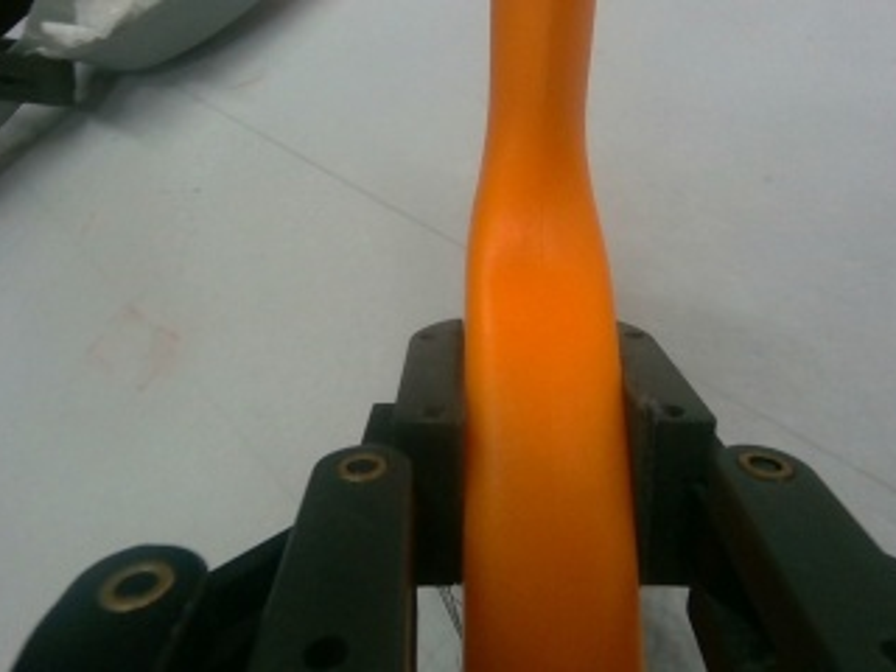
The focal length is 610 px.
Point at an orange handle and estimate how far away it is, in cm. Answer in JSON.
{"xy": [550, 508], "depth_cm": 7.7}
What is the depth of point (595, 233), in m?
0.098
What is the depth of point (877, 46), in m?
0.172
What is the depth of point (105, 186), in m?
0.299
